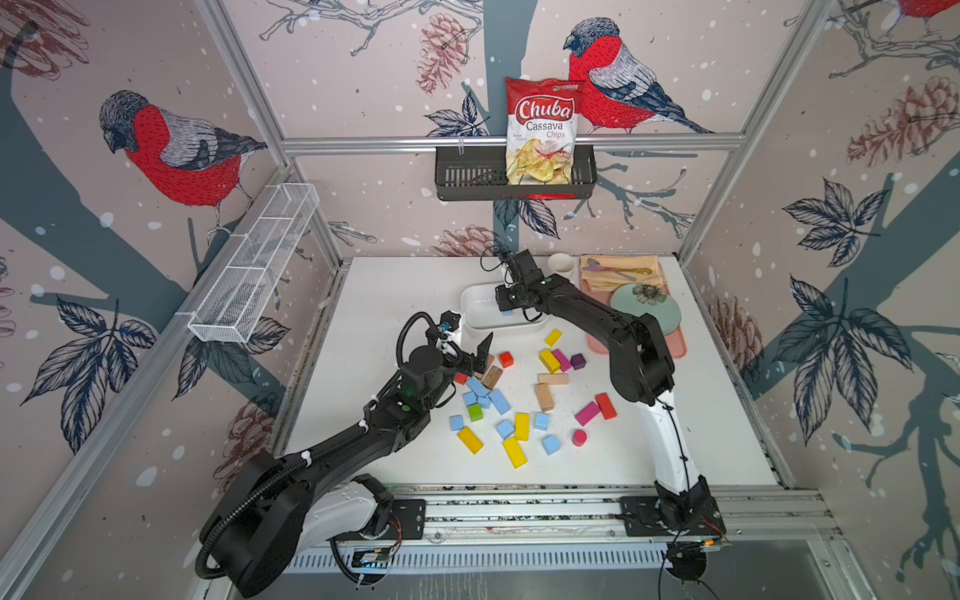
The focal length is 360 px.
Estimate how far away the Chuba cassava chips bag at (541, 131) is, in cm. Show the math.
Actual size ≈ 16.6 cm
Opposite edges: (506, 130), (576, 132)
Size in pixels = √((576 − 506)² + (132 − 130)²) = 70 px
Distance = focal length × actual size ÷ size in pixels = 360 × 16.6 ÷ 70 = 85.4 cm
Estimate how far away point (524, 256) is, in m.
0.806
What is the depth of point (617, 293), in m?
1.106
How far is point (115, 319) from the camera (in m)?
0.551
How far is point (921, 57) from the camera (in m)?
0.568
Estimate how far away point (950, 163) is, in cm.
53.7
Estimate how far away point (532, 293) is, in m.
0.756
